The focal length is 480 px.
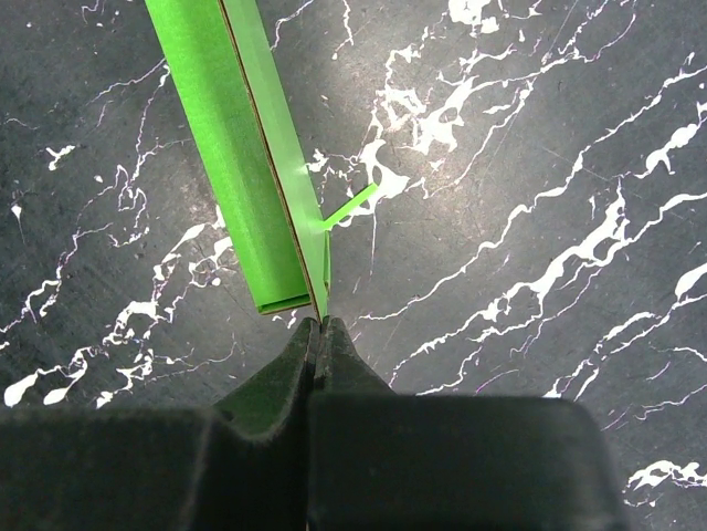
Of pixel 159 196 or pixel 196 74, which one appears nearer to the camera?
pixel 196 74

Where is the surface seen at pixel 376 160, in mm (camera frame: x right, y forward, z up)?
(11, 227, 49)

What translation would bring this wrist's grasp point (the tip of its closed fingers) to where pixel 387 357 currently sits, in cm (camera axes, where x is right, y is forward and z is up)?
(2.8, 10.8, -3.0)

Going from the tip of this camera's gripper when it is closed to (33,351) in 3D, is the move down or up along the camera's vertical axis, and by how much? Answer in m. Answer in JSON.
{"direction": "down", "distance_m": 0.025}

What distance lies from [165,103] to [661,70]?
0.228m

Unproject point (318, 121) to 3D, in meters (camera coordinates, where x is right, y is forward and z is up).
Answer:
(-0.016, 0.220, 0.066)

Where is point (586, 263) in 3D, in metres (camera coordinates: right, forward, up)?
(0.120, 0.249, 0.001)

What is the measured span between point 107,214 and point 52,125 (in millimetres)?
45

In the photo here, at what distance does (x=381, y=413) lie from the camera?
0.108ft

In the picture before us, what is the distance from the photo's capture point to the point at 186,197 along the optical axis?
0.741ft

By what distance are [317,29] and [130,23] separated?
0.263ft

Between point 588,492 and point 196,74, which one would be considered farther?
point 196,74

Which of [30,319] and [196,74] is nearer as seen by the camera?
[196,74]

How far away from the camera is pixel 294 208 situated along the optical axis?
0.143 meters

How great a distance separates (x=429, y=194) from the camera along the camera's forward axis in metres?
0.233

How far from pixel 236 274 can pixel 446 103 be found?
0.425 feet

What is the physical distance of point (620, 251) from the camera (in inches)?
9.76

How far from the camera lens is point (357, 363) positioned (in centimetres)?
10.2

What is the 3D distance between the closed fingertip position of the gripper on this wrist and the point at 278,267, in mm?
23

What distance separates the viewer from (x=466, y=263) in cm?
24.5

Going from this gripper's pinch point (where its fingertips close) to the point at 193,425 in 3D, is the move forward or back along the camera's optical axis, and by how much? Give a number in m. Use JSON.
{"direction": "back", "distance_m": 0.116}

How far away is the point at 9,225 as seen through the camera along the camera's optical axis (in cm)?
22.4

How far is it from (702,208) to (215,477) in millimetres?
283

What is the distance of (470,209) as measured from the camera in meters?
0.237

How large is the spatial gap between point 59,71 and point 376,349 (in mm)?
197

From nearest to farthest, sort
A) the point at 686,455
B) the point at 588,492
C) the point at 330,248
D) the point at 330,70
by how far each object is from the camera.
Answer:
the point at 588,492 < the point at 330,70 < the point at 330,248 < the point at 686,455

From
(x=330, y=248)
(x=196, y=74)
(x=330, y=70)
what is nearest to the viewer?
(x=196, y=74)
